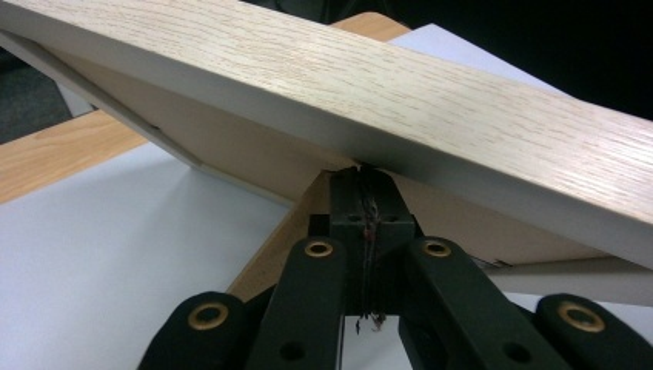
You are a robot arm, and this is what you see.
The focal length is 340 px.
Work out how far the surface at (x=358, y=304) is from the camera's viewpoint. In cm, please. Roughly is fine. 8 centimetres
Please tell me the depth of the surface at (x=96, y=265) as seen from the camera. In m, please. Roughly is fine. 0.23 metres
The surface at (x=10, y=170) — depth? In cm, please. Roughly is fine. 29 centimetres
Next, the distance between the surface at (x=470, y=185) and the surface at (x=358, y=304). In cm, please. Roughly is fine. 5 centimetres
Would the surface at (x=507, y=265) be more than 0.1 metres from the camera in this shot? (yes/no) Yes
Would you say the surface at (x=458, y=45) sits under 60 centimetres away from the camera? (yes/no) Yes
